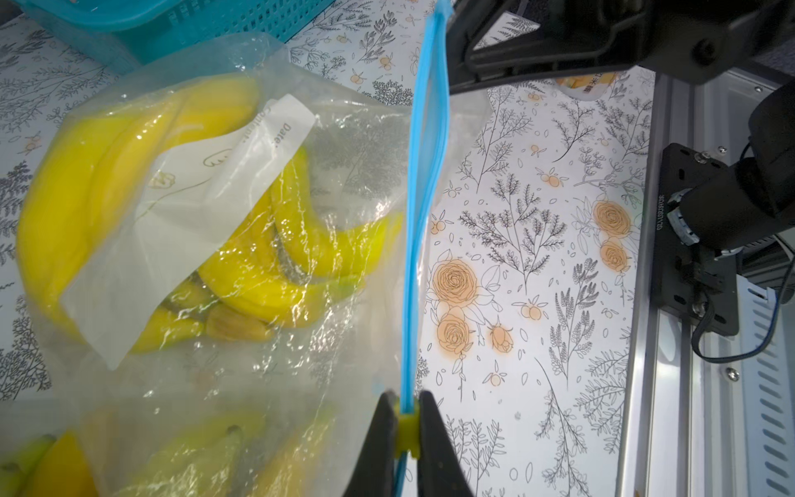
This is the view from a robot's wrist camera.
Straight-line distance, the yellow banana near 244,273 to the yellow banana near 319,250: four centimetres.
